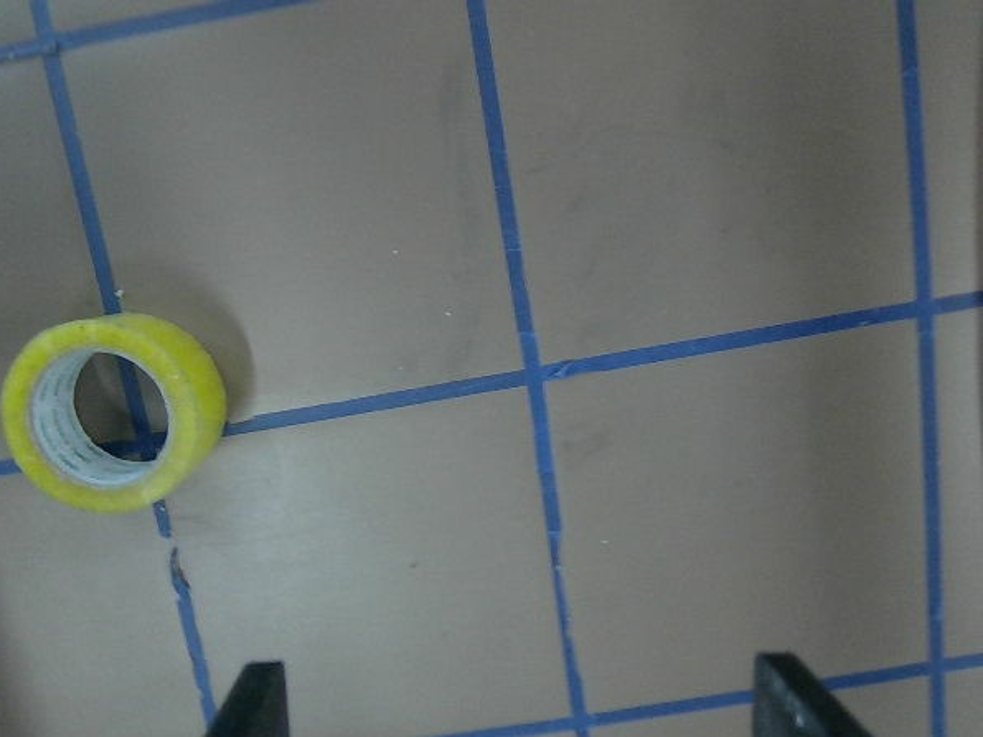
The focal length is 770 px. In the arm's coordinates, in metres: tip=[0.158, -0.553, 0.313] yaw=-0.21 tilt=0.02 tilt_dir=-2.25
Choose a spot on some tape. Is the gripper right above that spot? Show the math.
Tape: at (50, 444)
Spot straight below the gripper: (484, 420)
Error right in the image ≈ -0.252 m
Error up in the image ≈ -0.002 m
Image right, in the arm's axes = (cos(yaw), sin(yaw)) = (cos(-0.21), sin(-0.21)) = (0.978, -0.208)
Image up, in the arm's axes = (-sin(yaw), cos(yaw)) = (0.208, 0.978)
Move = error right · image right + error up · image up = -0.252 · (0.978, -0.208) + (-0.002) · (0.208, 0.978) = (-0.247, 0.050) m
Target = tip + move = (0.158, -0.553) + (-0.247, 0.050) = (-0.089, -0.503) m
Length of the move = √((-0.247)² + 0.050²) = 0.252 m
Lined up (within 0.02 m)? 0.252 ≥ 0.02, so no
